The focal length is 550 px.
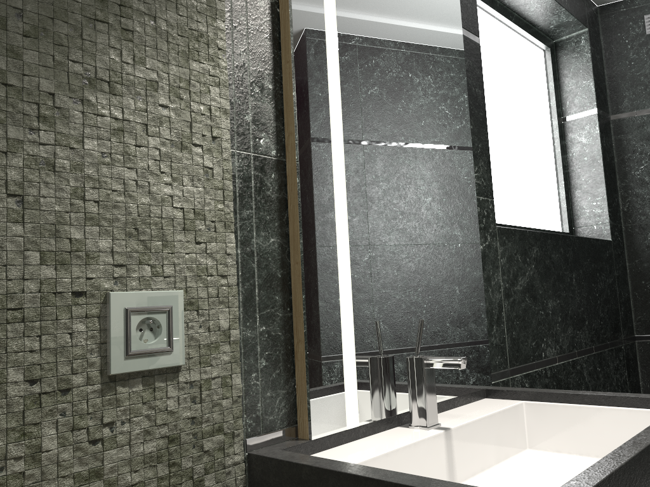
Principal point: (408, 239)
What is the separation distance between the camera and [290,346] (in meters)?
1.14

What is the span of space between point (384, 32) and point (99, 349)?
1.00 metres

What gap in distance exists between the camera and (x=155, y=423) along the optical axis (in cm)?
91

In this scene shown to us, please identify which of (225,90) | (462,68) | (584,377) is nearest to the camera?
(225,90)

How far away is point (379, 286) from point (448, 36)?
0.84 m

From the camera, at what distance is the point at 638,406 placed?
51.6 inches

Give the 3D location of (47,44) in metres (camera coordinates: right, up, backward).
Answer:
(-0.56, 0.30, -0.86)

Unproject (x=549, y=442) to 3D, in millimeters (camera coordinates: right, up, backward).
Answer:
(367, -529, -1443)

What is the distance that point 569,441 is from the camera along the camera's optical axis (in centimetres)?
141

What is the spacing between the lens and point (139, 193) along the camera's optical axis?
37.0 inches

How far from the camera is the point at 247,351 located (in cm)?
106

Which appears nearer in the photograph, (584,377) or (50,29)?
(50,29)

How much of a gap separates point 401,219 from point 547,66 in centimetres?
183

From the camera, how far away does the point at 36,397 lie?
31.2 inches

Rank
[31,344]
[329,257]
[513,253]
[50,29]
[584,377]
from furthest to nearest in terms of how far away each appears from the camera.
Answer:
[584,377]
[513,253]
[329,257]
[50,29]
[31,344]

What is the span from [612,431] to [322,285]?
0.79 metres

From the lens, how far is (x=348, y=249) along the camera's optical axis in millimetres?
1239

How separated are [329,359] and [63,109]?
0.65 m

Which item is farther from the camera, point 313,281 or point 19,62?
point 313,281

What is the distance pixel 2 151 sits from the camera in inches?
31.3

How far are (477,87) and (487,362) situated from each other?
2.95 ft

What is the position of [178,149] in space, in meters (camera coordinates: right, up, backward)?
(-0.42, 0.16, -1.01)
